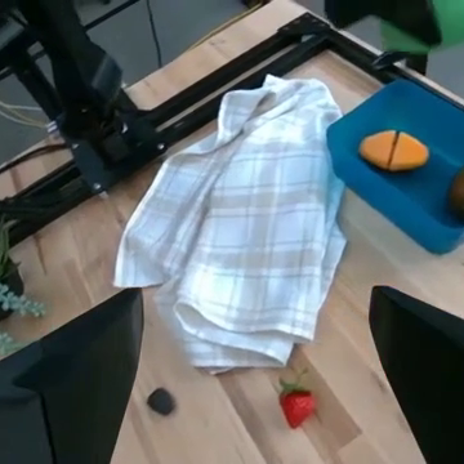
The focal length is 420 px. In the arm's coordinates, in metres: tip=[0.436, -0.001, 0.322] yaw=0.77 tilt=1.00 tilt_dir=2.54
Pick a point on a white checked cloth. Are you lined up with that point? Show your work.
White checked cloth: at (232, 237)
Going straight down, the gripper lands at: (339, 456)
Error right in the image ~ -0.088 m
Error up in the image ~ 0.230 m
Image right, in the arm's axes = (cos(yaw), sin(yaw)) = (cos(0.77), sin(0.77)) = (0.718, 0.696)
Image up, in the arm's axes = (-sin(yaw), cos(yaw)) = (-0.696, 0.718)
Move = error right * image right + error up * image up = -0.088 * (0.718, 0.696) + 0.230 * (-0.696, 0.718) = (-0.223, 0.104) m
Goal = tip + move = (0.436, -0.001) + (-0.223, 0.104) = (0.213, 0.103) m
Distance to move = sqrt((-0.223)**2 + 0.104**2) = 0.246 m
Lined up (within 0.02 m)? 0.246 >= 0.02, so no
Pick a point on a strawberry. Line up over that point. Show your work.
Strawberry: at (295, 397)
Going straight down, the gripper lands at: (339, 456)
Error right in the image ~ -0.029 m
Error up in the image ~ 0.045 m
Image right, in the arm's axes = (cos(yaw), sin(yaw)) = (cos(0.77), sin(0.77)) = (0.718, 0.696)
Image up, in the arm's axes = (-sin(yaw), cos(yaw)) = (-0.696, 0.718)
Move = error right * image right + error up * image up = -0.029 * (0.718, 0.696) + 0.045 * (-0.696, 0.718) = (-0.052, 0.012) m
Goal = tip + move = (0.436, -0.001) + (-0.052, 0.012) = (0.384, 0.011) m
Distance to move = sqrt((-0.052)**2 + 0.012**2) = 0.053 m
Lined up before moving (within 0.02 m)? 0.053 >= 0.02, so no
